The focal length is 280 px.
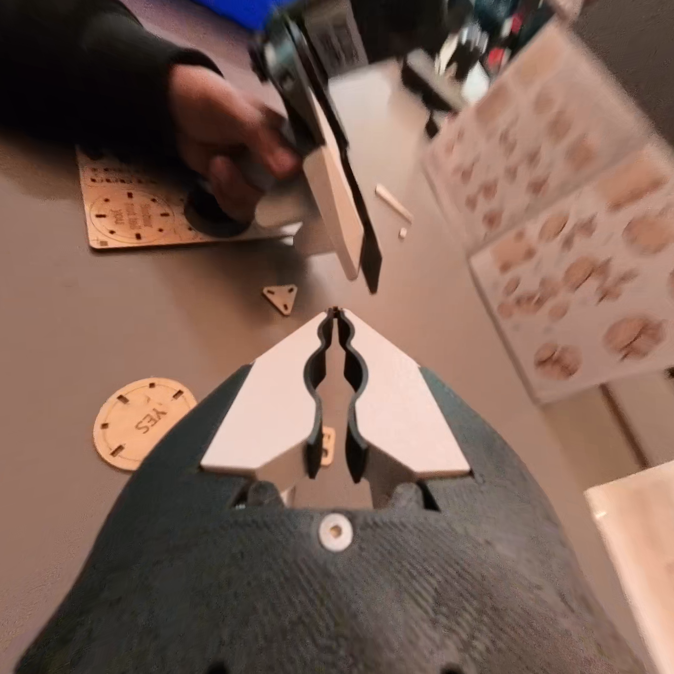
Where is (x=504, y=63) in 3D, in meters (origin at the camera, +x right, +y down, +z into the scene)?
(1.161, -1.897, 1.958)

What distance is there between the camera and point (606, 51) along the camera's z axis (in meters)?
0.287

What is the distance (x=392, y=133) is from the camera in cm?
40.8

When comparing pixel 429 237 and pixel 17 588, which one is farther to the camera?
pixel 429 237

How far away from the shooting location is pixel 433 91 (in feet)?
1.508

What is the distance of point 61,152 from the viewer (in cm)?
21.8

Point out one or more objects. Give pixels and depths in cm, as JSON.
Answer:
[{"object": "round disc", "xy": [142, 427], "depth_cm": 16.8}, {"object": "laser-cut plywood sheet", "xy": [146, 218], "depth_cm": 21.9}, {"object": "thin stick", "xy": [394, 204], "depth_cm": 34.0}, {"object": "triangular plate", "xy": [280, 298], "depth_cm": 23.5}]

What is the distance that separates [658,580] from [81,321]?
0.526m

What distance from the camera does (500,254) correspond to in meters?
0.324

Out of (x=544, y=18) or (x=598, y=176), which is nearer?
(x=598, y=176)

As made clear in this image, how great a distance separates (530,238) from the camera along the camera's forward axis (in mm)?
304

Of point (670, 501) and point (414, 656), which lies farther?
point (670, 501)

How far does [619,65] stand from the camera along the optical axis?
0.279m

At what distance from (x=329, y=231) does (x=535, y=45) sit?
1.249ft

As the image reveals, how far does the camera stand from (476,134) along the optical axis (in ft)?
1.153

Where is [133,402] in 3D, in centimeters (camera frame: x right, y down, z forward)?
(-12.3, 3.9, 17.0)

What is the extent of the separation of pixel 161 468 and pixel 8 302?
0.196m

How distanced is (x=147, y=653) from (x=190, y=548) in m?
0.012
